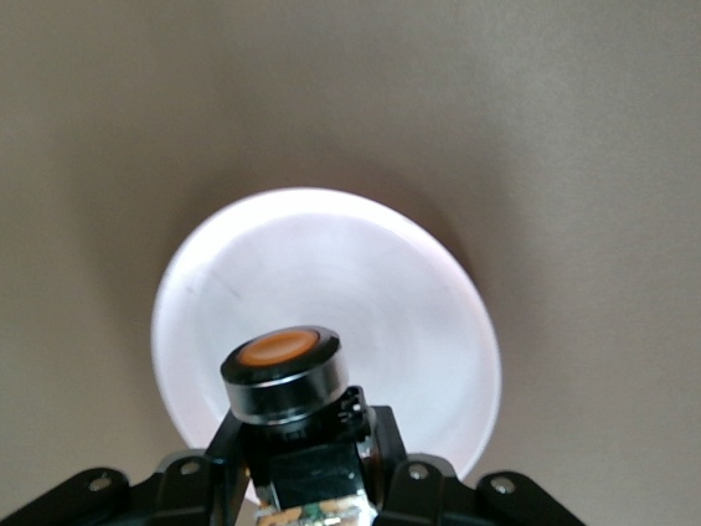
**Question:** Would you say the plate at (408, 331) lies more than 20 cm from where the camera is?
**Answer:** Yes.

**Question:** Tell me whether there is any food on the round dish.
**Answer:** No, there is no food visible on the dish.

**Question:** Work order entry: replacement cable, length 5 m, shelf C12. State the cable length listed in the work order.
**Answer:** 5 m

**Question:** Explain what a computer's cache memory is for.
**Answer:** It keeps frequently used data close to the processor so it can be accessed faster.

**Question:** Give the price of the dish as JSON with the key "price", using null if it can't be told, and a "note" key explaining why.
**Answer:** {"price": null, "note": "The price can't be told from the photo."}

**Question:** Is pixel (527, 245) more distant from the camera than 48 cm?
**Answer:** No.

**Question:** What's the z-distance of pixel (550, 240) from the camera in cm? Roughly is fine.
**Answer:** 23

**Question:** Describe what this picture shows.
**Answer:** A black gripper holds a round black and silver piece with an orange top over a white round dish on a plain beige surface.

